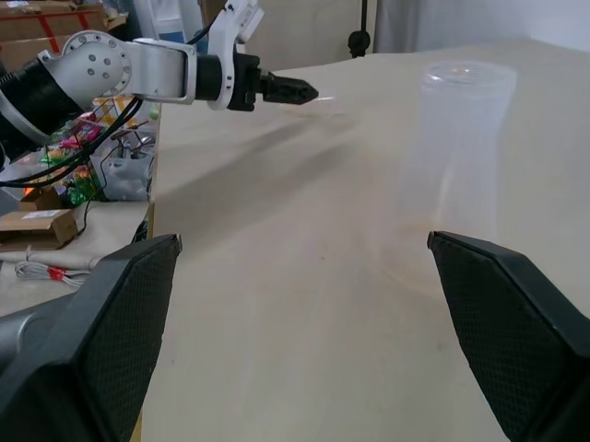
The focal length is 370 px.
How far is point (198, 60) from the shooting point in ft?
1.238

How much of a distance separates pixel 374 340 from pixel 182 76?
0.318 meters

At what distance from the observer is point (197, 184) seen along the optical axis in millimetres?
389

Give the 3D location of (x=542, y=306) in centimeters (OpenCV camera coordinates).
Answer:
(4.4, 1.5, 6.3)

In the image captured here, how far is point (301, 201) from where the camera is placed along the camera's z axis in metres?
0.352

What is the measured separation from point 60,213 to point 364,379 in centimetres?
134.3

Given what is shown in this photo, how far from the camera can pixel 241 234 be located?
0.316 m

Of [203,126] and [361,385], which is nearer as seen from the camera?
[361,385]

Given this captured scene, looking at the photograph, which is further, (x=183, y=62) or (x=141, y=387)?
(x=183, y=62)

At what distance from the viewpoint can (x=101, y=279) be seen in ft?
0.225

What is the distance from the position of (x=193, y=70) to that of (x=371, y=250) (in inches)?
10.21

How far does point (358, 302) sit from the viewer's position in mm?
246

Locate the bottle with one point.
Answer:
[458, 157]

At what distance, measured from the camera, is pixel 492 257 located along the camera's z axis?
0.075 m

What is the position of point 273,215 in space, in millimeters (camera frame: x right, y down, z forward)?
(-16, -5, 337)

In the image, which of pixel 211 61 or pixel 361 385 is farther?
pixel 211 61

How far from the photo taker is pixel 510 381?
0.222ft

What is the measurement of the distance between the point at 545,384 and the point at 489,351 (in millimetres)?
14
